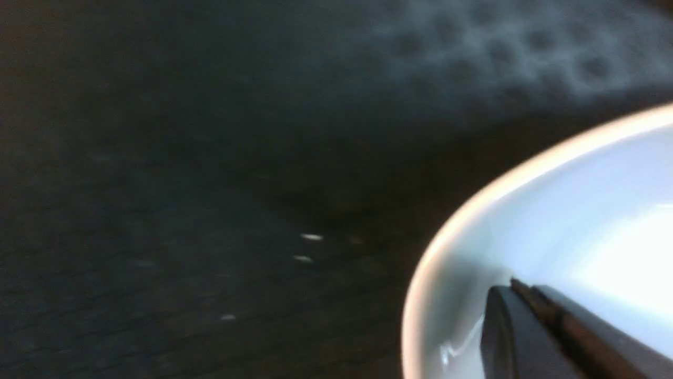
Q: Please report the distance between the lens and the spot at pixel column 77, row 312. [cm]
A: 16
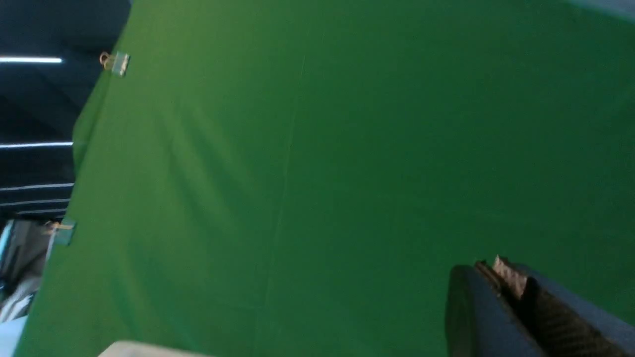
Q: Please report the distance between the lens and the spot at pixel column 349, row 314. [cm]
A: 62
